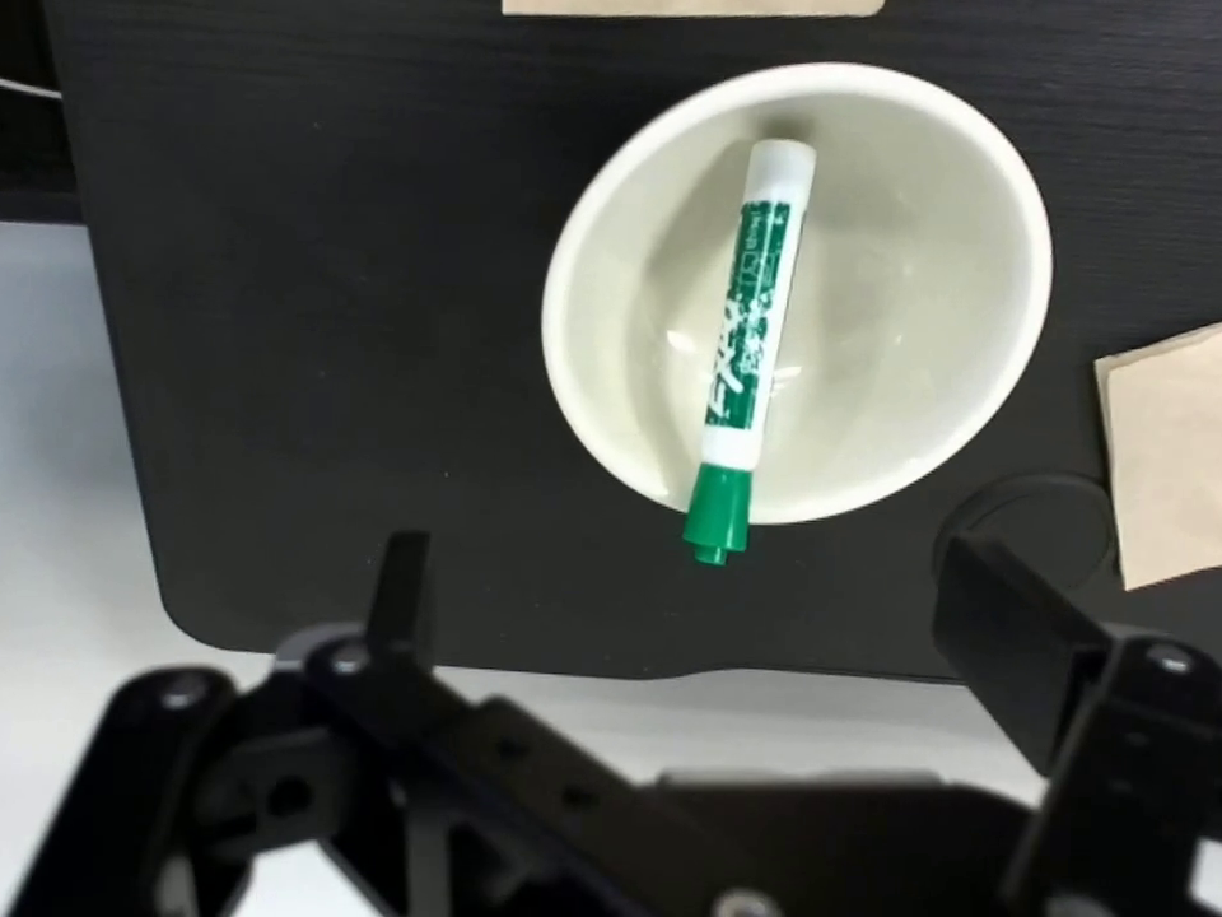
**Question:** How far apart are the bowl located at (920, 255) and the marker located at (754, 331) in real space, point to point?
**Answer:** ~6.0 centimetres

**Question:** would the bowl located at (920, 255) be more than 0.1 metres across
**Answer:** yes

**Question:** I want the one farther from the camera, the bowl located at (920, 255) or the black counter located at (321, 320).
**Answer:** The black counter lies farther out.

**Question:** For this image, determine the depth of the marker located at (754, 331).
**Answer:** Roughly 24.5 centimetres from the viewpoint.

